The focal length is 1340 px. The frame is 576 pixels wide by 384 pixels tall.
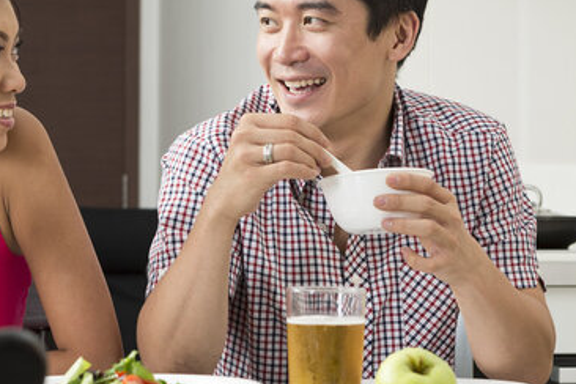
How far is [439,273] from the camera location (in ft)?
5.15

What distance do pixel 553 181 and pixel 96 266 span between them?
1.88 meters

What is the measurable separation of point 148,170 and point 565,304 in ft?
10.1

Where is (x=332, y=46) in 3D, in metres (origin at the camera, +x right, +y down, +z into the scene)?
(0.06, -0.20, 1.85)

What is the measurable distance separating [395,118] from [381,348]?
14.0 inches

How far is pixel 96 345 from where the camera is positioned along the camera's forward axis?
5.86 ft

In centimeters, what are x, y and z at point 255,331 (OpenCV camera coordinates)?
(-4, 19, 186)

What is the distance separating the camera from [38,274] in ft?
5.88

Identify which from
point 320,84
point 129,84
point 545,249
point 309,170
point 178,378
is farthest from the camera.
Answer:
point 129,84

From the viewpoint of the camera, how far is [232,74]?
3.82 metres

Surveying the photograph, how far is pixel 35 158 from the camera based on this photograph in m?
1.83

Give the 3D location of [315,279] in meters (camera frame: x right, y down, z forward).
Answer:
(0.04, 0.12, 1.87)

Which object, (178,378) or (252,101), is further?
(252,101)

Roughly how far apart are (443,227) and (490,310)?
183 mm

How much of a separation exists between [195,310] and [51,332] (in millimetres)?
409

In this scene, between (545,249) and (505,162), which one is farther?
(545,249)

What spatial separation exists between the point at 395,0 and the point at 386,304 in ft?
1.41

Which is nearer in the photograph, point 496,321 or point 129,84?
point 496,321

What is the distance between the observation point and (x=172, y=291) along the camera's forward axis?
166cm

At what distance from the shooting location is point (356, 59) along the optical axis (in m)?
1.86

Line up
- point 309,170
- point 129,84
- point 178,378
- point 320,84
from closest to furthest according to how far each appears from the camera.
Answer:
point 178,378 → point 309,170 → point 320,84 → point 129,84

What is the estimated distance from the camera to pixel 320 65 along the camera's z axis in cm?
184

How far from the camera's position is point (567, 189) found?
136 inches
